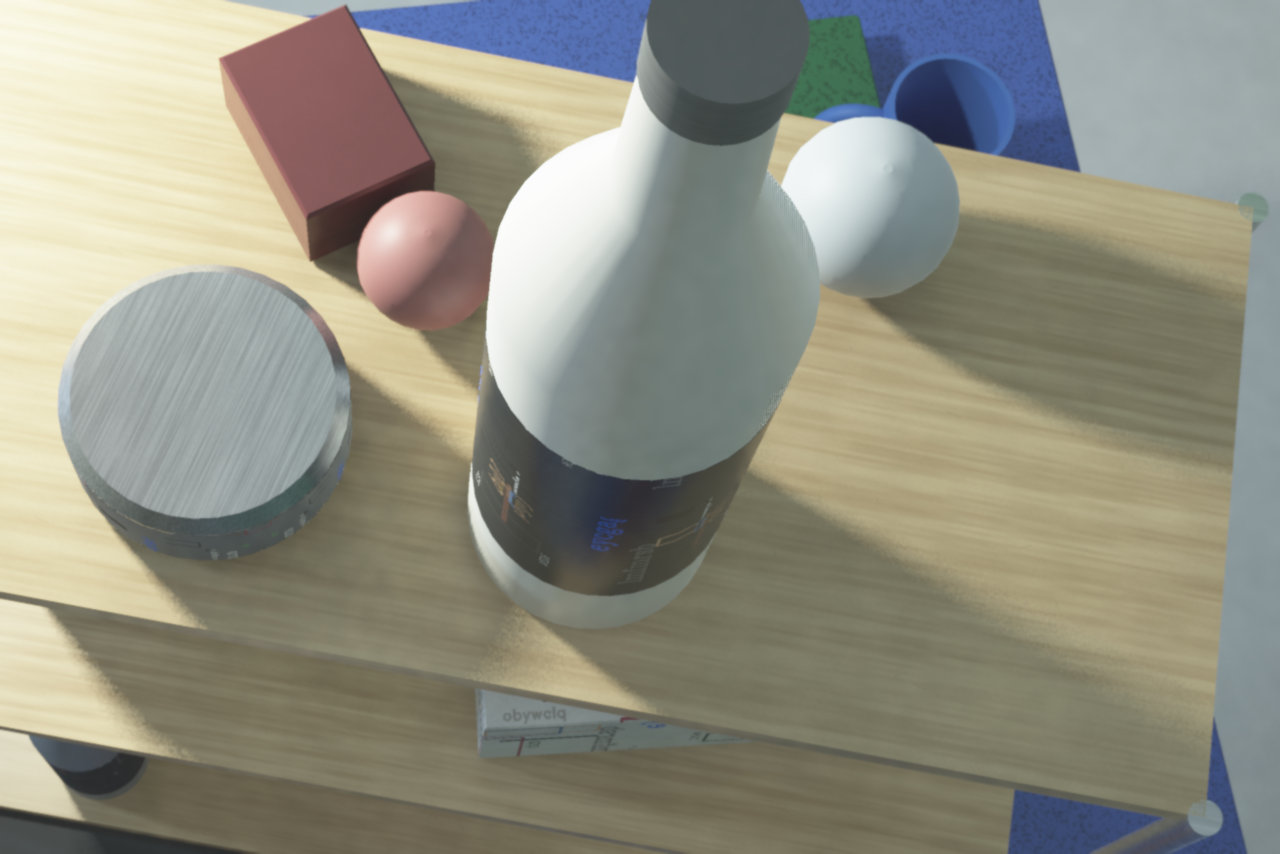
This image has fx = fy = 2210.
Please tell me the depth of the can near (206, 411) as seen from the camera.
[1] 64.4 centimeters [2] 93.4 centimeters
1
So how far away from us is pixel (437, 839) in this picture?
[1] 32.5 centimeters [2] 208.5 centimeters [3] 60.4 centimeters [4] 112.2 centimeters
4
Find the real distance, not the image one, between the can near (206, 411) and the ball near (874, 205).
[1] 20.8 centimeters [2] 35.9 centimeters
1
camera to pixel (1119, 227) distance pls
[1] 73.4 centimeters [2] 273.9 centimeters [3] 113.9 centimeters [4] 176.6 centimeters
1
